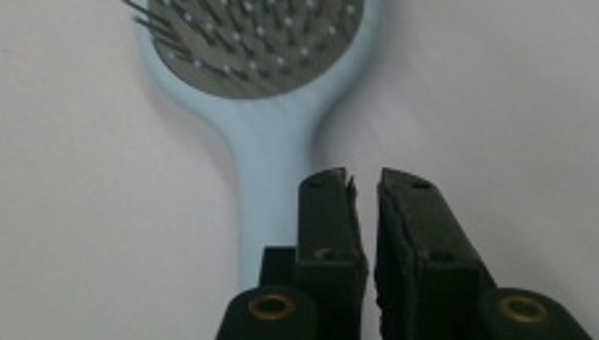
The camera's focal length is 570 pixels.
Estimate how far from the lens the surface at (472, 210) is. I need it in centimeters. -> 15.9 cm
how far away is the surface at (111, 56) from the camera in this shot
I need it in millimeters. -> 183 mm
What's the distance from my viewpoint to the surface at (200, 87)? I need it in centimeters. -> 16.2 cm
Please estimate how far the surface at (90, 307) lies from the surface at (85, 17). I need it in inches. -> 3.7 in
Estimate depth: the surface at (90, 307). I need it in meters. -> 0.162 m
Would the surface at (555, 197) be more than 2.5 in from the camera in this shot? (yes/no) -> yes
